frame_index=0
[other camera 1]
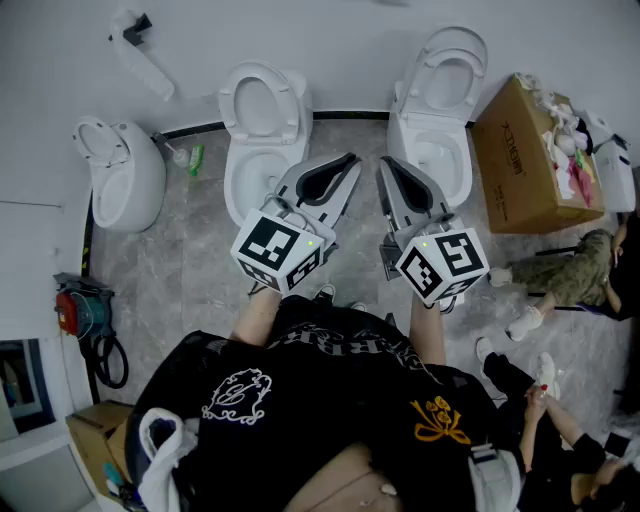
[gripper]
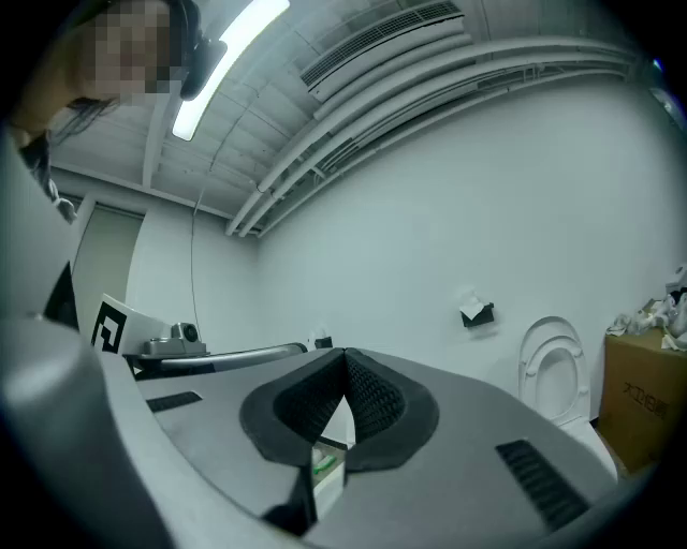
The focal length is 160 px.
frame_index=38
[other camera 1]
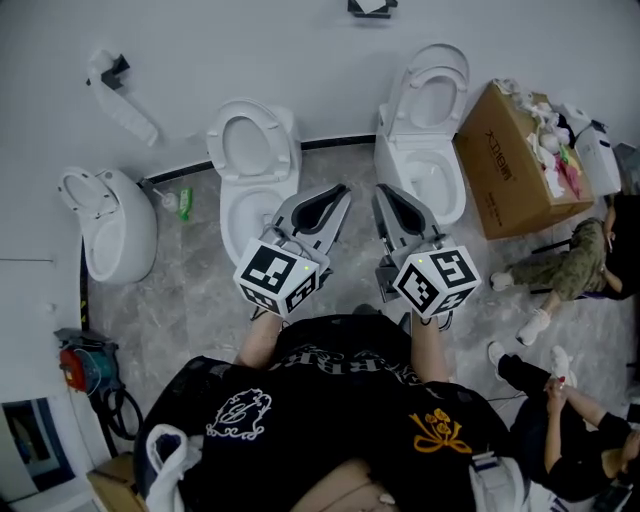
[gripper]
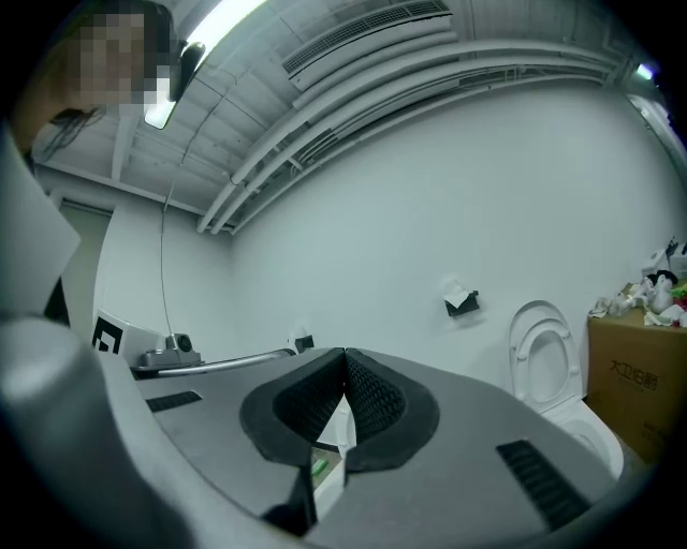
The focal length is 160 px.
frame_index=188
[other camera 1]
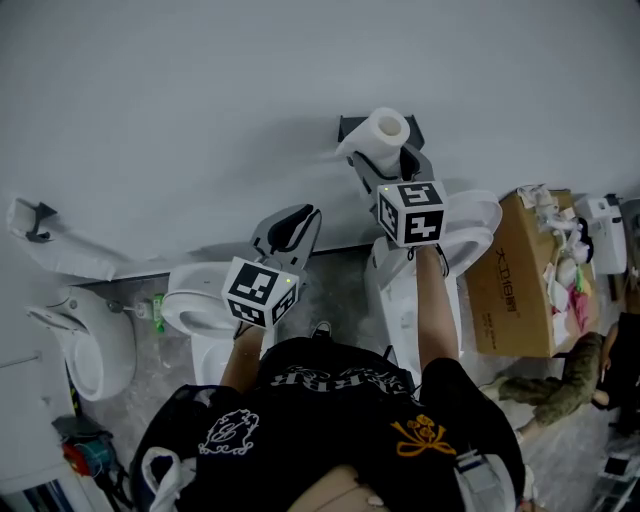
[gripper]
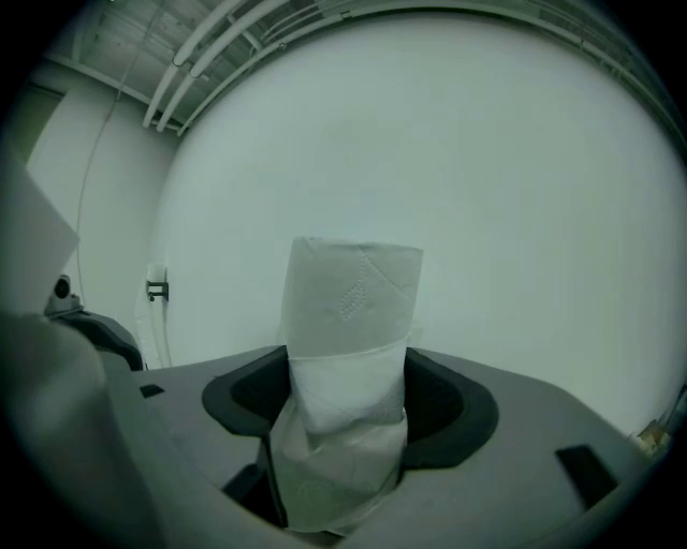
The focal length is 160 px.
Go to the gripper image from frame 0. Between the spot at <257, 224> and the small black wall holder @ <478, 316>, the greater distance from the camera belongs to the spot at <257, 224>.
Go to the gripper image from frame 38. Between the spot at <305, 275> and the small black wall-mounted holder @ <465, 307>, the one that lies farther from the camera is the spot at <305, 275>.
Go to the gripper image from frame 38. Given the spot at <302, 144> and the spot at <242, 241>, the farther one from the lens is the spot at <242, 241>.
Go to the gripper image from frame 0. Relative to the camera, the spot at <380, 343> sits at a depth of 1.08m.
